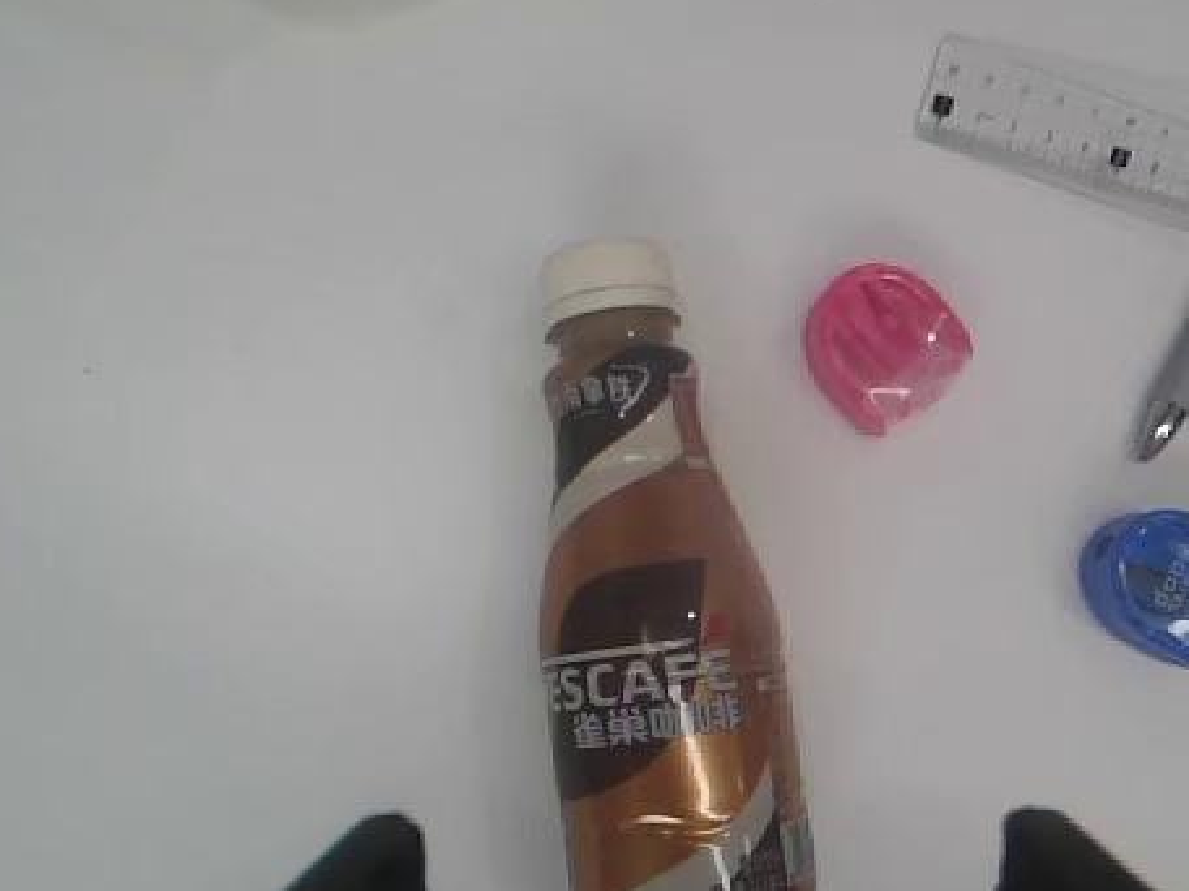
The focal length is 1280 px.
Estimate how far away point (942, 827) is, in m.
0.343
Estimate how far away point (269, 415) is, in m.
0.326
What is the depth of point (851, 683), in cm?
34.1
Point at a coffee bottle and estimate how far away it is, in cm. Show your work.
Pixel: (666, 691)
Edges: (540, 616), (767, 585)
Size in pixels = sqrt((767 - 540)**2 + (616 - 585)**2) = 229 px
Real size ~ 5.3 cm
Distance from the camera = focal length * real size / size in pixels = 1280 * 5.3 / 229 = 29.6 cm
